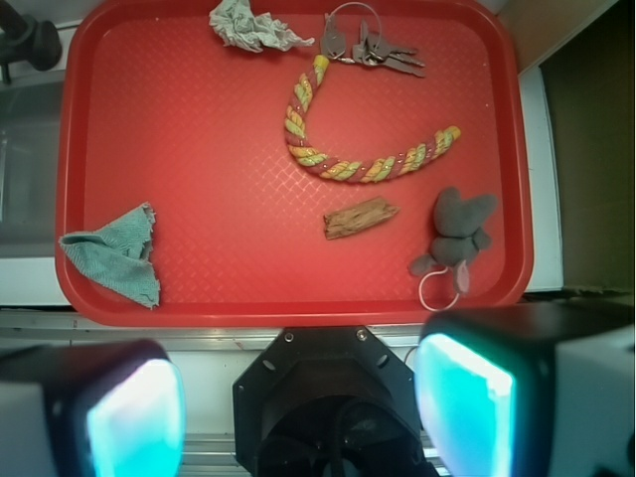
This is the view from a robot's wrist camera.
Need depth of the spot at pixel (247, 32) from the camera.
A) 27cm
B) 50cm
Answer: A
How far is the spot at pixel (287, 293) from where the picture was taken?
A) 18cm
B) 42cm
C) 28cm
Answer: C
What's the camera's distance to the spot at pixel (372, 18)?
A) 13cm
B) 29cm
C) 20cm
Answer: B
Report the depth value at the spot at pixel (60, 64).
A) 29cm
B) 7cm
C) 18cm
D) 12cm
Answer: A
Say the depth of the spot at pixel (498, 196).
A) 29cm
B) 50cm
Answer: A
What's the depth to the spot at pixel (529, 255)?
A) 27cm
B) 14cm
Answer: A
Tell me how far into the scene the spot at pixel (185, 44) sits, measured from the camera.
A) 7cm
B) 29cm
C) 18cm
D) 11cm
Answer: B
